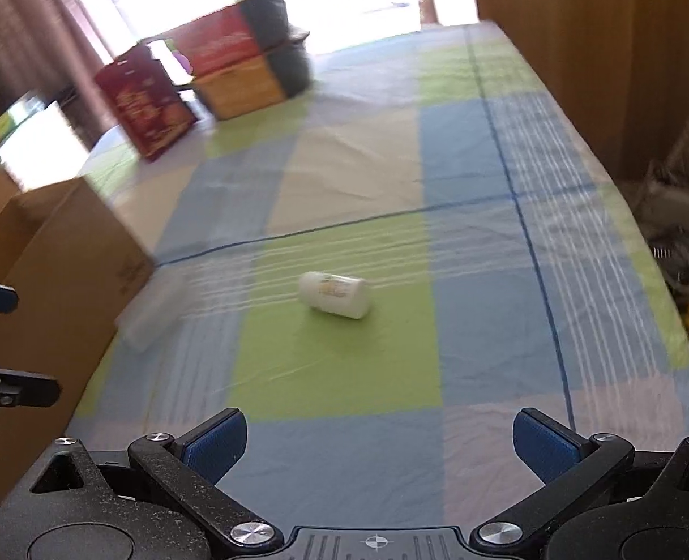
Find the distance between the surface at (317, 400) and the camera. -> 27.0 centimeters
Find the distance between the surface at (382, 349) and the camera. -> 27.9 centimeters
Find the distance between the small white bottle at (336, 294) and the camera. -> 28.7 centimeters
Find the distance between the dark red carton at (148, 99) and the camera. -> 53.8 centimeters
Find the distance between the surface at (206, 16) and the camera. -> 42.4 centimeters
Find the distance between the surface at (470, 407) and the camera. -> 23.4 centimeters
